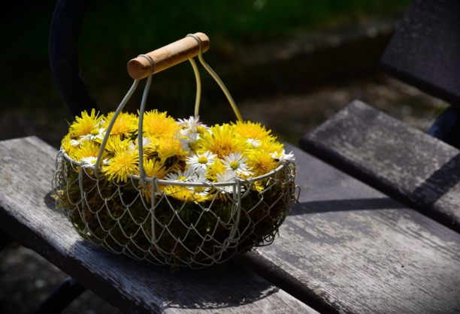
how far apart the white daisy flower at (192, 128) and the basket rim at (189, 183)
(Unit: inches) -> Looks like 3.1 in.
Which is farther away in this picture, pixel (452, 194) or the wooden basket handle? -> It would be pixel (452, 194).
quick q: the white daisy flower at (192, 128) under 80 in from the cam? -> yes
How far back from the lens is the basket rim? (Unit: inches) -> It's about 28.9 in away.
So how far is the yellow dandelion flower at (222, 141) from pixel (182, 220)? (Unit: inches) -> That's roughly 2.8 in.
